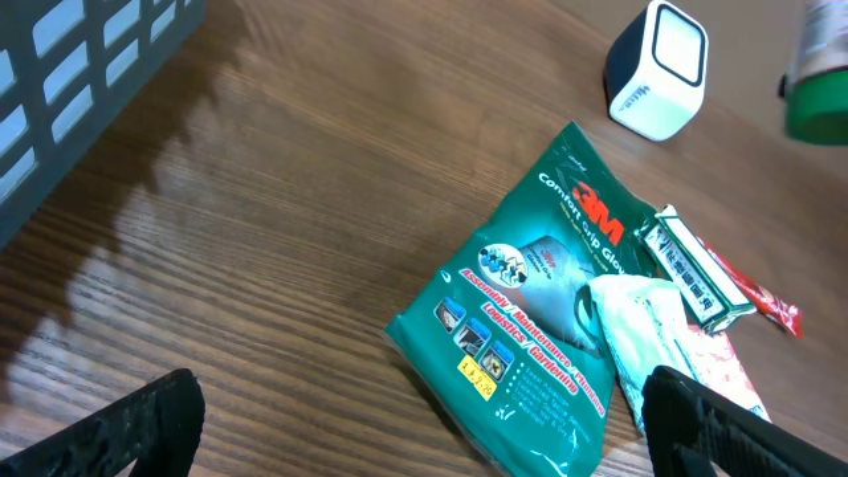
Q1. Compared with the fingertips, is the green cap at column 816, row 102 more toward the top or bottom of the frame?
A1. top

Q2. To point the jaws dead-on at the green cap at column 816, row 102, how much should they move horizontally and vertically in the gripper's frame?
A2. right by 24.1cm; up by 3.3cm

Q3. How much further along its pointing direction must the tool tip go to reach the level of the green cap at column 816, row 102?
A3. approx. 20.2cm

